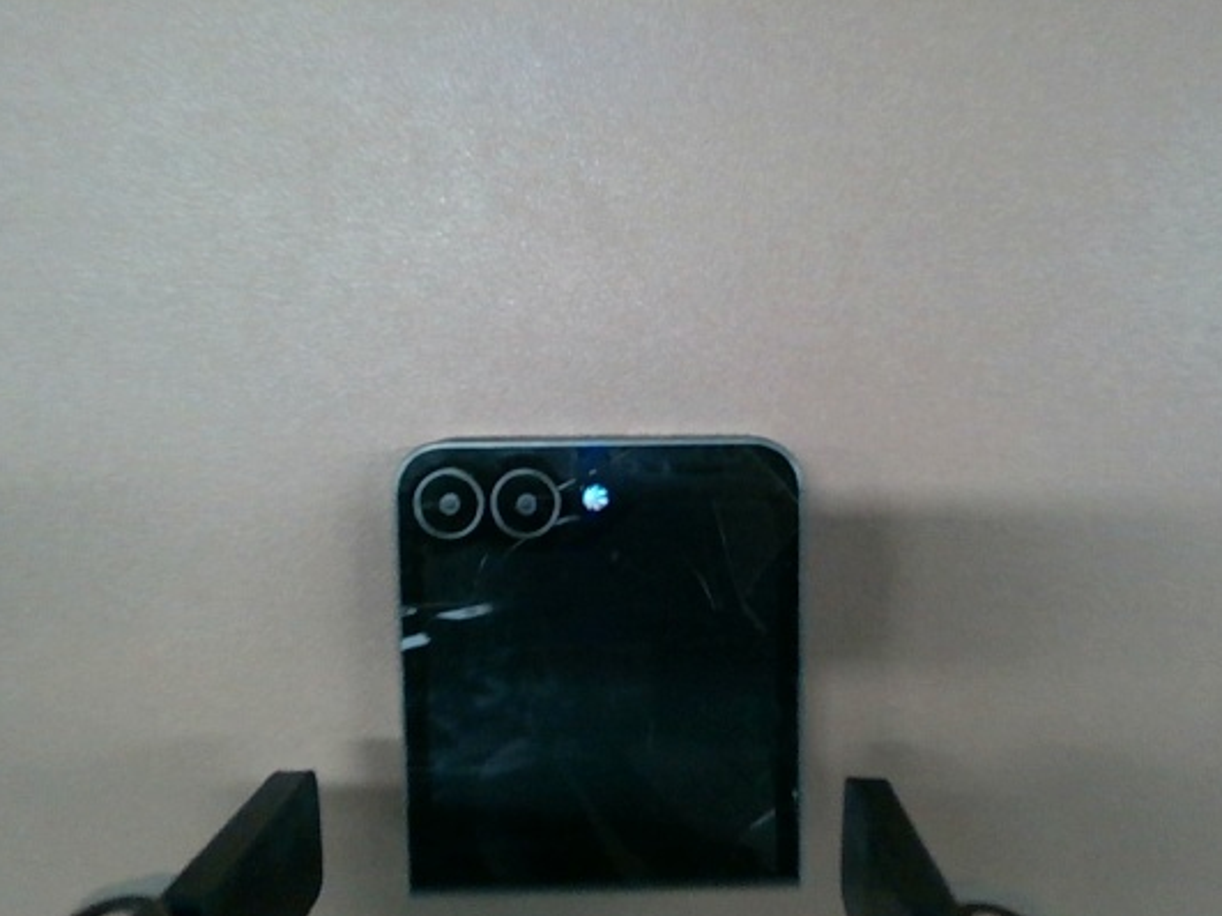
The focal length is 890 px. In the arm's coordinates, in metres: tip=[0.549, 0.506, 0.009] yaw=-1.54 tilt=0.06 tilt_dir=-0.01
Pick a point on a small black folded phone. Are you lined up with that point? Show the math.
Small black folded phone: at (597, 680)
Spot straight below the gripper: (589, 799)
Gap right in the picture ~ 0.002 m
Gap up in the picture ~ 0.023 m
Picture right, in the arm's axes = (cos(yaw), sin(yaw)) = (cos(-1.54), sin(-1.54)) = (0.031, -1.000)
Picture up, in the arm's axes = (-sin(yaw), cos(yaw)) = (1.000, 0.031)
Move = gap right * picture right + gap up * picture up = 0.002 * (0.031, -1.000) + 0.023 * (1.000, 0.031) = (0.023, -0.001) m
Goal = tip + move = (0.549, 0.506) + (0.023, -0.001) = (0.572, 0.505) m
Length of the move = sqrt(0.023**2 + (-0.001)**2) = 0.023 m
Lined up (within 0.02 m)? 0.023 >= 0.02, so no
